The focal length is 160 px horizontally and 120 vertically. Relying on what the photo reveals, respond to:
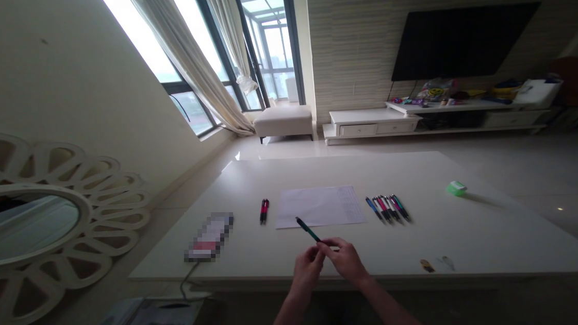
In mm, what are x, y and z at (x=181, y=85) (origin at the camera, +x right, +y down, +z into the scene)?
(-1038, -1004, 1711)

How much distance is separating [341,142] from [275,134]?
838 millimetres

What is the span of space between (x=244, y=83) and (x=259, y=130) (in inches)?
43.71

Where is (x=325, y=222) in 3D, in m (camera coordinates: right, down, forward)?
(0.125, 0.266, 0.549)

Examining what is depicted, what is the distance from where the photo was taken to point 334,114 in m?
1.904

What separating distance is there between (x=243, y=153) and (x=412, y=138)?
2278mm

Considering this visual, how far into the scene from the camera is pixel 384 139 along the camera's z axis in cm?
185.2

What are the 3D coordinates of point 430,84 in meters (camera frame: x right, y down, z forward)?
(1.574, -1.167, 1.587)

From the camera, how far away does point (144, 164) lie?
50.59 inches

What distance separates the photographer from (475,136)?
54.08 inches

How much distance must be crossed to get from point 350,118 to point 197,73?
1.599m

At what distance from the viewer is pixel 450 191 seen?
0.539 metres

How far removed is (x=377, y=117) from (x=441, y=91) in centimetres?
77.7

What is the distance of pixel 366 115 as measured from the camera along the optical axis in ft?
5.746

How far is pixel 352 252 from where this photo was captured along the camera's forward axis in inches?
14.05

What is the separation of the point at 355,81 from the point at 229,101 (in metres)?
1.479

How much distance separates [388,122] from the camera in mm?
1568

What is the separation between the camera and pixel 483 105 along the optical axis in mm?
1374
